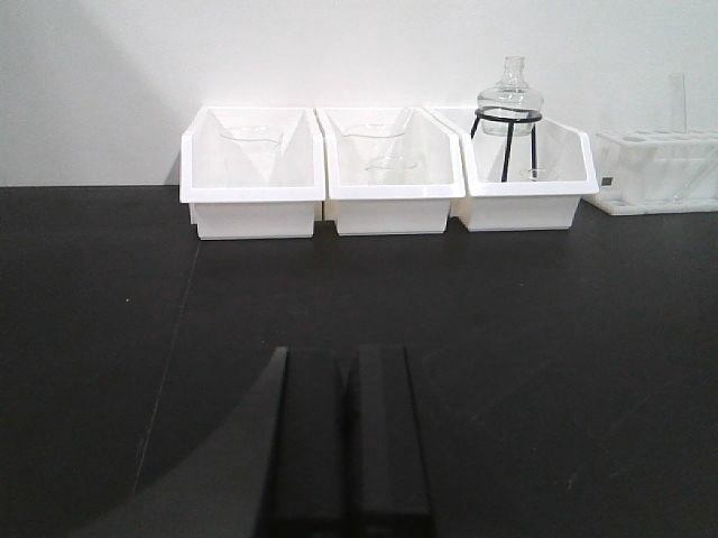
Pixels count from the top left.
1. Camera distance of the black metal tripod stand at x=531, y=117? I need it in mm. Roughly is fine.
655 mm
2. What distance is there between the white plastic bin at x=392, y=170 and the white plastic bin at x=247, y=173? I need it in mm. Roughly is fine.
199 mm
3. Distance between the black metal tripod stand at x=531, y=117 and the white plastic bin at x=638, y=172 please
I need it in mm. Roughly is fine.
197 mm
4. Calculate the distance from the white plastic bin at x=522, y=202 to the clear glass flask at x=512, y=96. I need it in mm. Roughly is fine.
126 mm
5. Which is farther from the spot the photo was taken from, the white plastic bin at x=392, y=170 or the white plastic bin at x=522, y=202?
the white plastic bin at x=392, y=170
